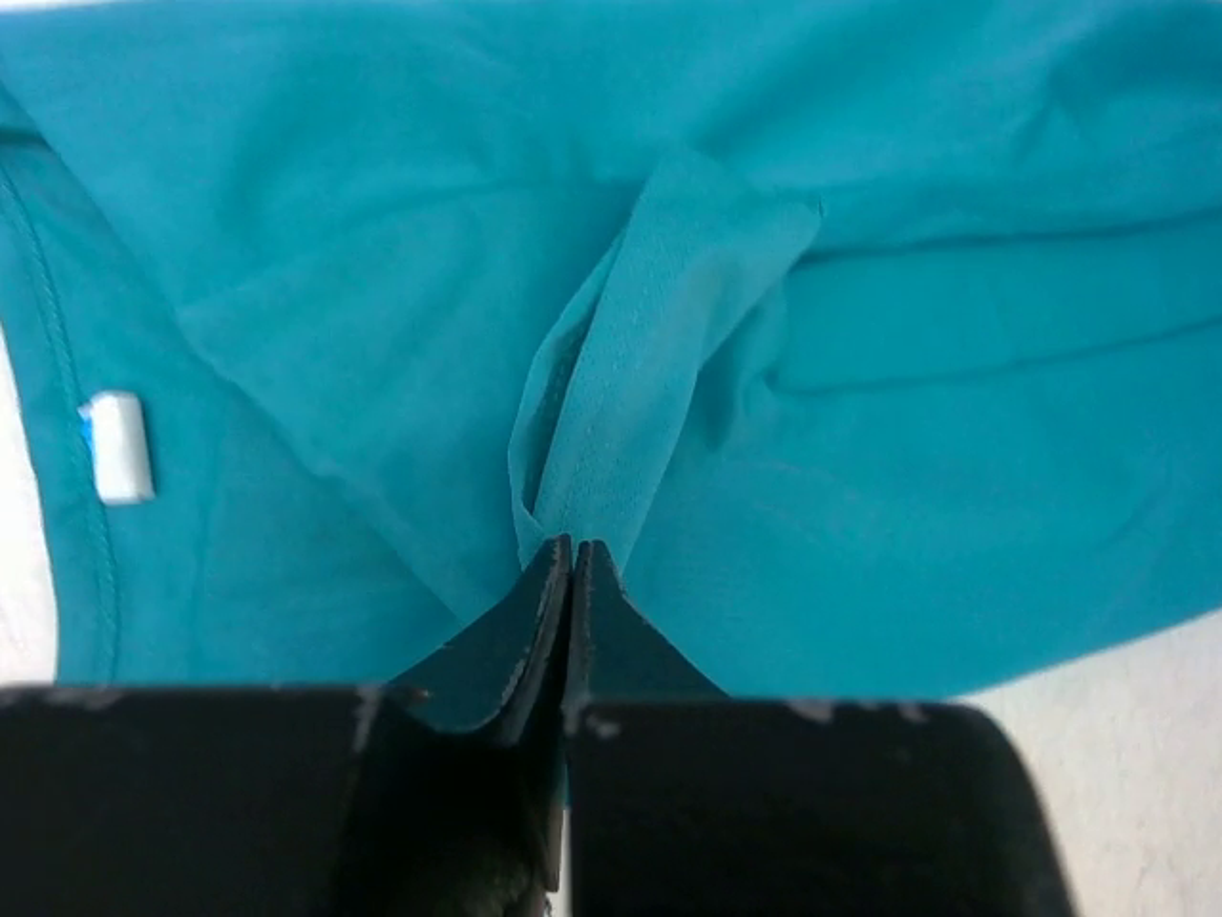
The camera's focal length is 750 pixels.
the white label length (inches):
1.1
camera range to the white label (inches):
7.4
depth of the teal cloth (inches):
7.5
